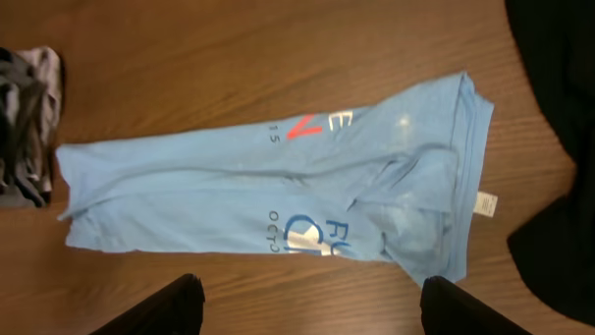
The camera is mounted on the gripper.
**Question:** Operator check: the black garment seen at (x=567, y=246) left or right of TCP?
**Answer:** right

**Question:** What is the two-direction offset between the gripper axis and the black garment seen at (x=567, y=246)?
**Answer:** right: 0.282 metres, then down: 0.144 metres

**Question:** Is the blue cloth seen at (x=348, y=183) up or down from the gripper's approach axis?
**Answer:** down

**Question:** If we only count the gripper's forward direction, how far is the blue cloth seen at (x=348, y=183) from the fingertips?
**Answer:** 0.328 metres

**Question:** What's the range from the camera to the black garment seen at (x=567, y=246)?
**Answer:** 0.348 metres

